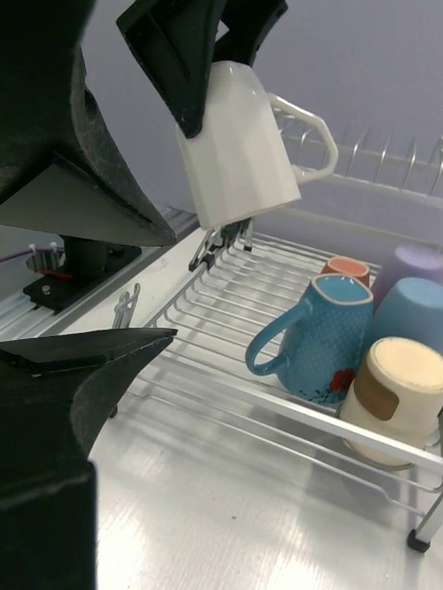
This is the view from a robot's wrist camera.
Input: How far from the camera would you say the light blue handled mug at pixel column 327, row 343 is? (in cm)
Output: Depth: 35.4cm.
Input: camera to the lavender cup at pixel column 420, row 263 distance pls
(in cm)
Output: The camera is 40.8cm from the lavender cup at pixel column 420, row 263.
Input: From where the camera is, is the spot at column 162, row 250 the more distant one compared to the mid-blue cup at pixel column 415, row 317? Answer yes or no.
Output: yes
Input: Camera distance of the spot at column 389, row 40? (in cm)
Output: Estimated at 57.6cm.
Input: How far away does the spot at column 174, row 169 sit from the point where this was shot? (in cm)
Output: I'd estimate 81.9cm.
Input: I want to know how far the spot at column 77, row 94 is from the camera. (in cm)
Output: The depth is 6.1cm.
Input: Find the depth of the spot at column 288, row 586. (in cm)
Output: I'd estimate 29.1cm.
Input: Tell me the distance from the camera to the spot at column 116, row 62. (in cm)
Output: Somewhere near 76.2cm.
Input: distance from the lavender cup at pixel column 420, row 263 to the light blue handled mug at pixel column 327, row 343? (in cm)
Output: That's roughly 14.1cm.
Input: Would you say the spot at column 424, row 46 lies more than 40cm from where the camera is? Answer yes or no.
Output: yes
